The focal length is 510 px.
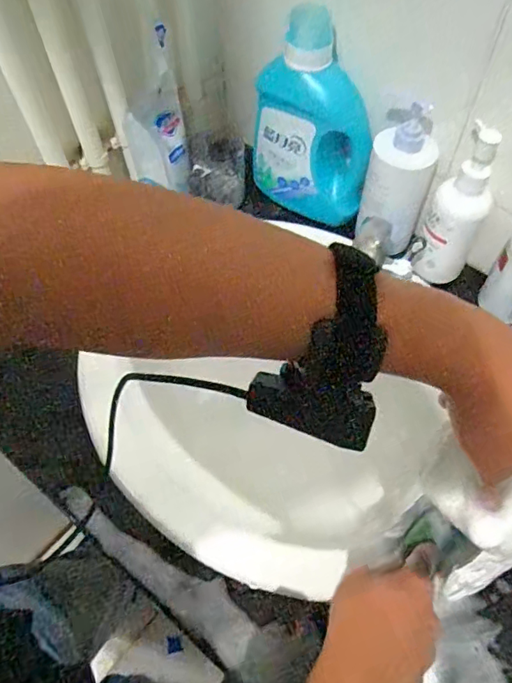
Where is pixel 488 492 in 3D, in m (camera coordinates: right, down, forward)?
(0.140, 0.090, 0.298)

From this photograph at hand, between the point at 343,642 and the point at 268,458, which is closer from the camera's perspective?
the point at 343,642

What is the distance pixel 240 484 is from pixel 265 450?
0.201 feet

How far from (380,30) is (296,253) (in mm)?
611

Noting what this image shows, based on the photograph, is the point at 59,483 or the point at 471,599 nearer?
the point at 471,599

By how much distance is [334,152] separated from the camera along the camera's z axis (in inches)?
26.19

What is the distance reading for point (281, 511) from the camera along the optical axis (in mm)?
677

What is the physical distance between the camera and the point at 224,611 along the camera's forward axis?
50.2cm

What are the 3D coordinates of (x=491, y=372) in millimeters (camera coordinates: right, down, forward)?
(126, 16, 264)

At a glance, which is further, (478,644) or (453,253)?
(453,253)

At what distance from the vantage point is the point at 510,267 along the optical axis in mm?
593

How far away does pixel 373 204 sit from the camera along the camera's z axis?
2.127 feet

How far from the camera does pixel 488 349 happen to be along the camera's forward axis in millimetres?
260

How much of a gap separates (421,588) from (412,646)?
0.124 feet

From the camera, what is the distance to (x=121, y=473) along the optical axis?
55.3 centimetres

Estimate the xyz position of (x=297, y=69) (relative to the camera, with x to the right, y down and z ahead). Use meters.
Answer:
(0.051, -0.323, 0.595)

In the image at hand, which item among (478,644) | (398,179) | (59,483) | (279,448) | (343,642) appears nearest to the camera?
(343,642)

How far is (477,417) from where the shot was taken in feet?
0.91

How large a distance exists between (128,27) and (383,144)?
0.36 meters

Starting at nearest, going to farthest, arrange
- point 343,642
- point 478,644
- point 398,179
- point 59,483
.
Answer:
1. point 343,642
2. point 478,644
3. point 59,483
4. point 398,179

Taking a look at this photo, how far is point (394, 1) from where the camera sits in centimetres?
65.3

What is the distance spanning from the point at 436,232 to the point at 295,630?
468 mm

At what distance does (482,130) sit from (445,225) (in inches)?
4.58
